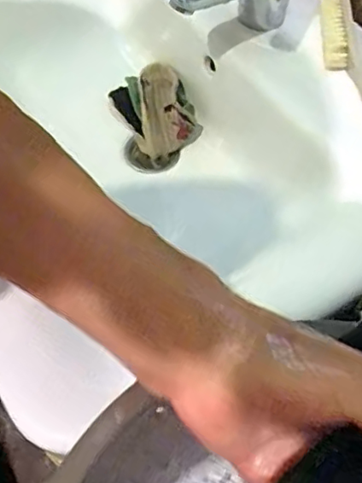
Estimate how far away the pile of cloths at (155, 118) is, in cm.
65.2
